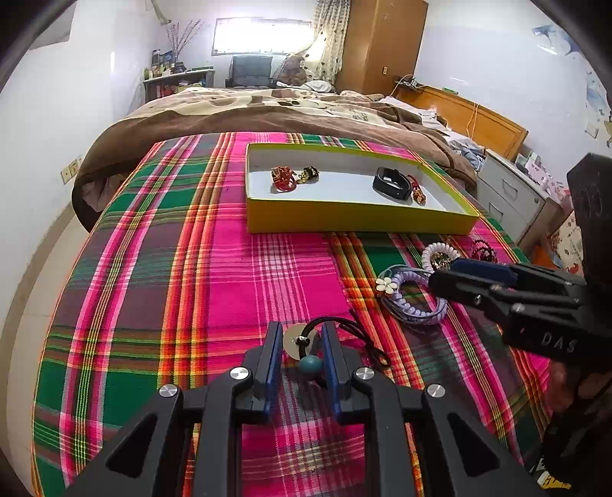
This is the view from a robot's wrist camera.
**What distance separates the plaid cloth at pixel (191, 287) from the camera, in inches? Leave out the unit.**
5.9

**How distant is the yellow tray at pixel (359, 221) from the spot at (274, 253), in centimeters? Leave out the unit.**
8.4

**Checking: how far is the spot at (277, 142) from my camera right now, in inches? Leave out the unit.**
14.7

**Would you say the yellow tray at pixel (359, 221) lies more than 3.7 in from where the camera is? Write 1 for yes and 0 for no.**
1

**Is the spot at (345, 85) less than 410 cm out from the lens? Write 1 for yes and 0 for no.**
1

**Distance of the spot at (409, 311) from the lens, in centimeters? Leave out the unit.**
15.5

